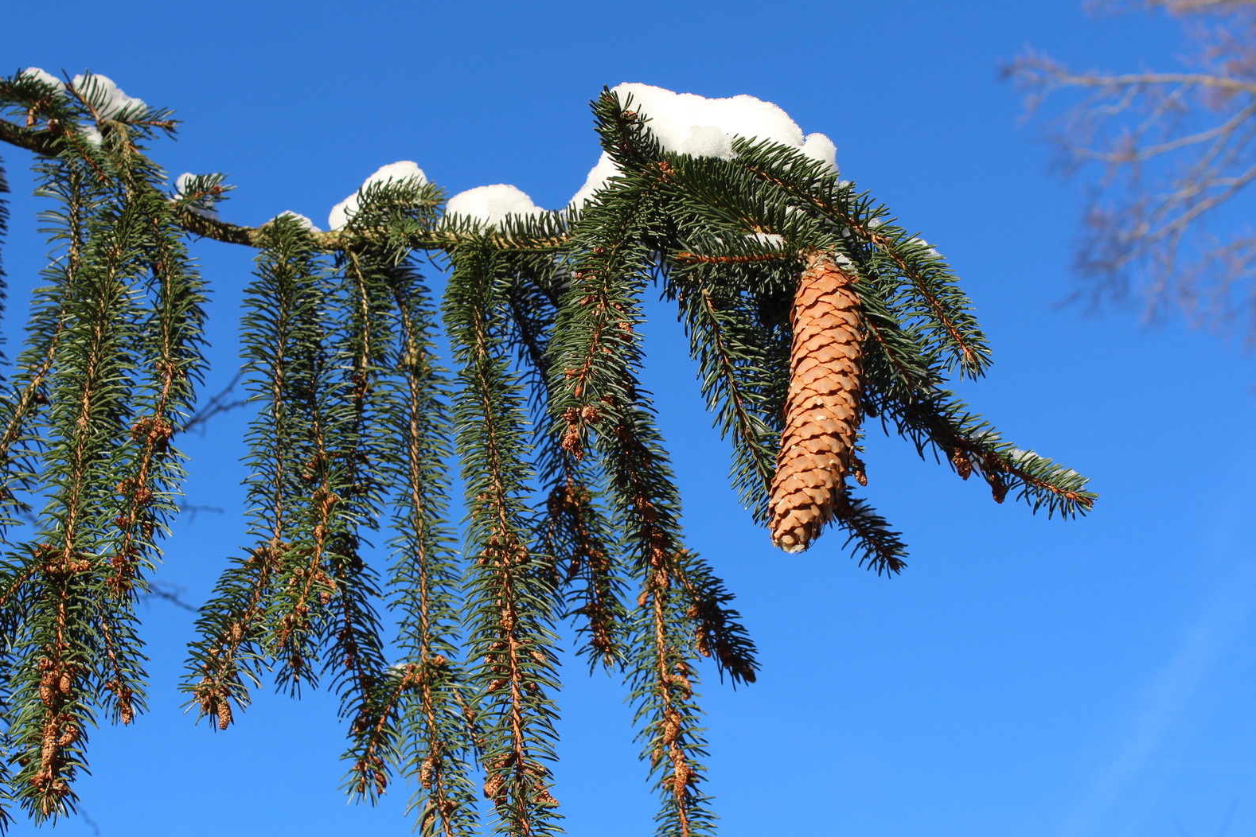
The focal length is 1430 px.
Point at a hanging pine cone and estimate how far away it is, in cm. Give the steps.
Position in the image: (817, 406)
Edge pixels: (800, 550), (835, 263)
Size in pixels = sqrt((835 - 800)**2 + (550 - 263)**2) = 289 px
Real size ~ 11.8 cm
Depth = focal length * real size / size in pixels = 1430 * 11.8 / 289 = 58.4 cm
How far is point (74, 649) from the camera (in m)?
0.60
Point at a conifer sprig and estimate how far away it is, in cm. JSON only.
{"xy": [506, 574], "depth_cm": 63.3}
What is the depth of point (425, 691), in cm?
62.2
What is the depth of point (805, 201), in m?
0.67
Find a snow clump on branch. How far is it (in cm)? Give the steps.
Position in the image: (707, 129)
Edge pixels: (597, 161), (832, 140)
Size in pixels = sqrt((832 - 597)**2 + (161 - 140)**2) = 236 px
Real size ~ 11.9 cm
Depth = focal length * real size / size in pixels = 1430 * 11.9 / 236 = 72.1 cm
